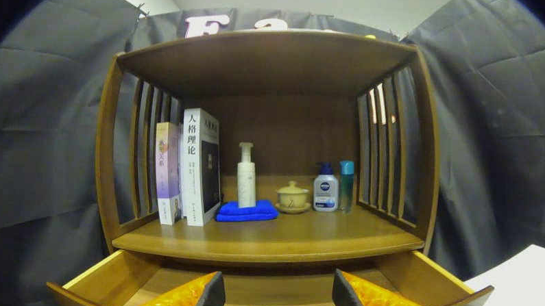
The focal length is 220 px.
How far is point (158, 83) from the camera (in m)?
0.412
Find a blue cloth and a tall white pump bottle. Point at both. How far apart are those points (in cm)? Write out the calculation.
Blue cloth: pixel (232, 214), depth ≈ 47.0 cm
Tall white pump bottle: pixel (245, 166), depth ≈ 52.6 cm
Difference across the image ≈ 12.5 cm
Depth difference = 52.6 - 47.0 = 5.6 cm
Distance = sqrt(difference across the image^2 + depth difference^2) = sqrt(12.5^2 + 5.6^2) = 13.7 cm
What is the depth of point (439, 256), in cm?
82.3
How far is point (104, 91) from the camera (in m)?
0.251
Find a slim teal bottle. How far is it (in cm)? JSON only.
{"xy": [345, 196], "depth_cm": 53.3}
